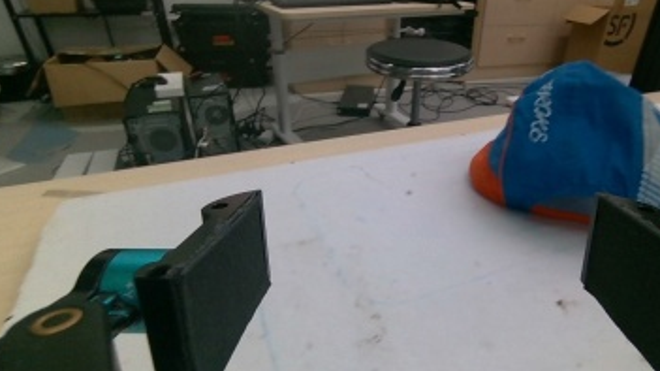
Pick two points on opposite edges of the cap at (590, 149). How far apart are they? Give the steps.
True size ≈ 11.3 cm
Opposite edges: (587, 216), (595, 64)
Size in pixels = sqrt((595 - 587)^2 + (216 - 64)^2) = 152 px
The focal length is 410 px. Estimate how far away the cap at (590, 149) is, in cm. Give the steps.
Depth = focal length * true size / size in pixels = 410 * 11.3 / 152 = 30.5 cm
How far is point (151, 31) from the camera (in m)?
2.55
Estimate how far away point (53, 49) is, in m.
2.44
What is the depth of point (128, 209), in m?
0.33
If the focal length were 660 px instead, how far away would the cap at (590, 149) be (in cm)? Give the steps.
Depth = focal length * true size / size in pixels = 660 * 11.3 / 152 = 49.1 cm
